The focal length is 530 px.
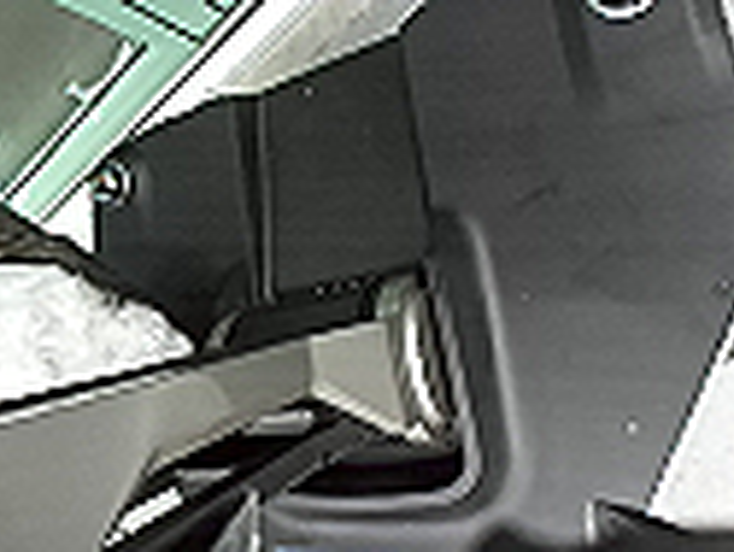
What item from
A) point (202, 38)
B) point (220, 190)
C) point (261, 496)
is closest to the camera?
point (261, 496)

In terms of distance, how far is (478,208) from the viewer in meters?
0.419

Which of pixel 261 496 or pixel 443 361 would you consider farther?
pixel 443 361

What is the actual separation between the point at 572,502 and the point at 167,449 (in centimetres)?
28.5

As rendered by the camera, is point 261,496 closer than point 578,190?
Yes

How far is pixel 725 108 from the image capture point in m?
0.356

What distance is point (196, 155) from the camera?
57.6 cm

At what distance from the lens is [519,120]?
16.27 inches

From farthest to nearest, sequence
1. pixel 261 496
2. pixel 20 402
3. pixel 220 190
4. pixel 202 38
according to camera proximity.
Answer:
pixel 202 38 → pixel 220 190 → pixel 261 496 → pixel 20 402

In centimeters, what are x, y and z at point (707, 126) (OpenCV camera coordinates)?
(22.7, -10.0, 36.0)

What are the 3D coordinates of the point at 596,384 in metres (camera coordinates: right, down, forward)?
(0.157, 0.075, 0.370)

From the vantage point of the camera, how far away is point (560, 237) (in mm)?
392

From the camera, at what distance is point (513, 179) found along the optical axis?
0.411 metres

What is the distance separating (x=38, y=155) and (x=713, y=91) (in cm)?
106.6

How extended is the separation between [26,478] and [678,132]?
1.349 ft

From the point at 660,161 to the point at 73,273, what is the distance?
15.42 inches

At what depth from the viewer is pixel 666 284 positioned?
361 mm

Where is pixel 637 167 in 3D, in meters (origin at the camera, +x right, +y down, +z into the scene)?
(0.189, -0.076, 0.377)

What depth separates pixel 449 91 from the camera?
44.1cm

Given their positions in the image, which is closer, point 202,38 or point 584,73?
point 584,73

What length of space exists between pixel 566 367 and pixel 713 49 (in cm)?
23.4

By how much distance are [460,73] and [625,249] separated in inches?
7.51

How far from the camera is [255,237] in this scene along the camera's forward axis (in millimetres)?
542
